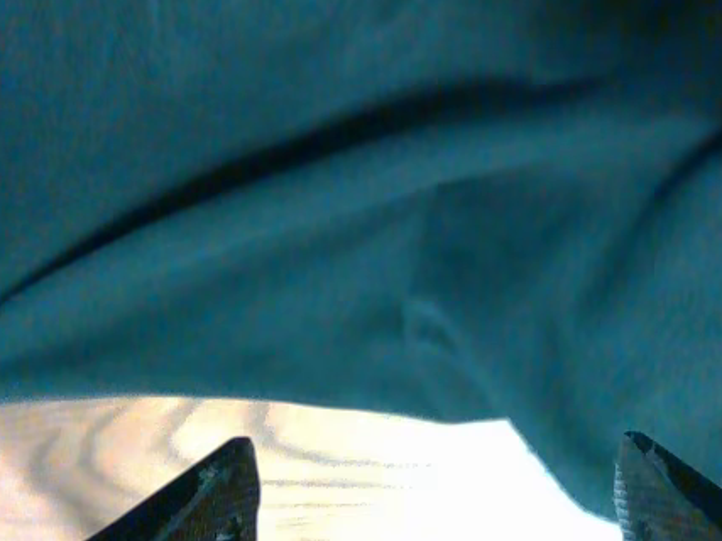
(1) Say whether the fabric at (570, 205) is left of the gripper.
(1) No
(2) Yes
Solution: 1
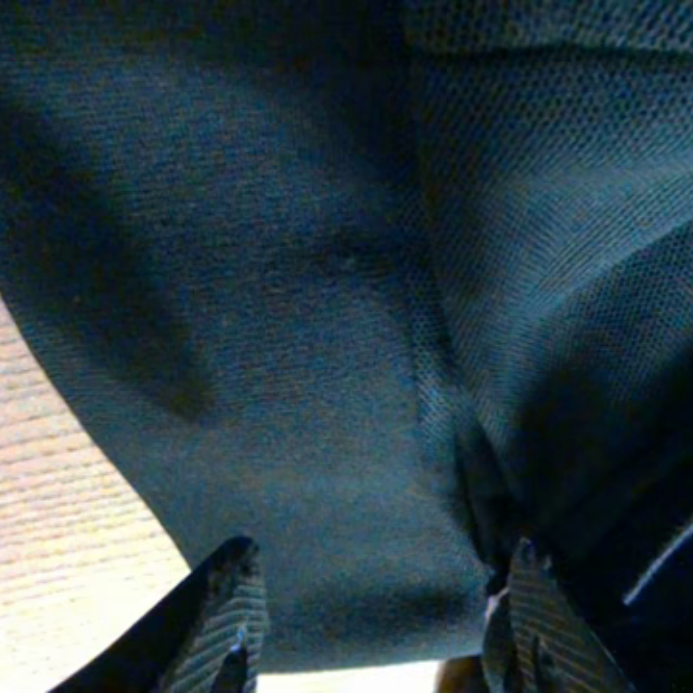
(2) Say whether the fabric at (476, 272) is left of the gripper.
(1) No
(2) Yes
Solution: 1
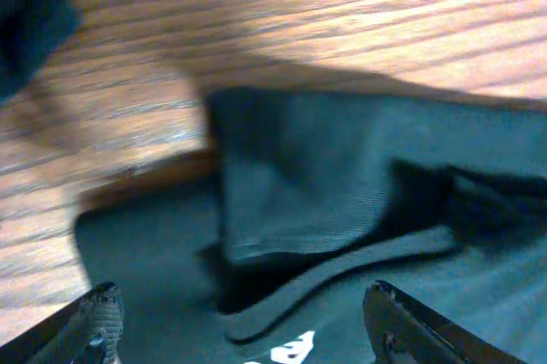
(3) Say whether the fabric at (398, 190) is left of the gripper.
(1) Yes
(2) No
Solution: 2
